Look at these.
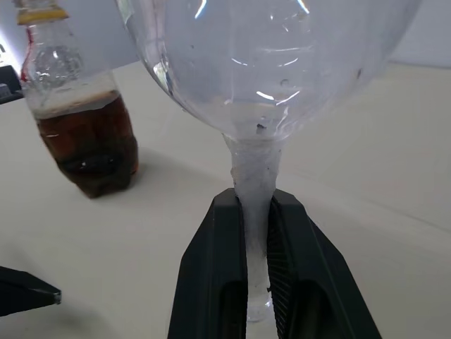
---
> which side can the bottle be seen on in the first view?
Left.
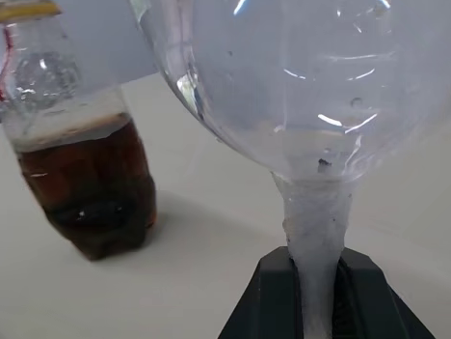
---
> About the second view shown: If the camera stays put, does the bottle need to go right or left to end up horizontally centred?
Right.
